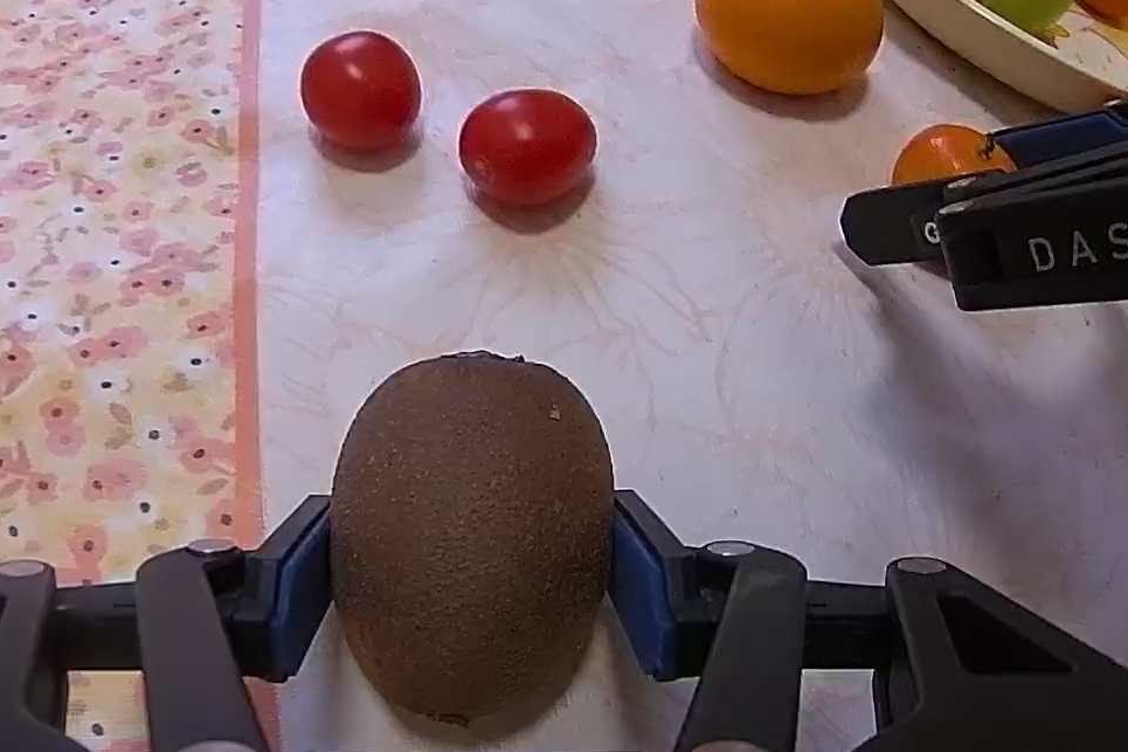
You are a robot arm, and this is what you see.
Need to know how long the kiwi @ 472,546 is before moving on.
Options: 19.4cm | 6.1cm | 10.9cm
6.1cm
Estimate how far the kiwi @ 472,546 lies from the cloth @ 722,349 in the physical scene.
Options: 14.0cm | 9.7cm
9.7cm
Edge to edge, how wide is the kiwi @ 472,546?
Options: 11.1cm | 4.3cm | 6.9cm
4.3cm
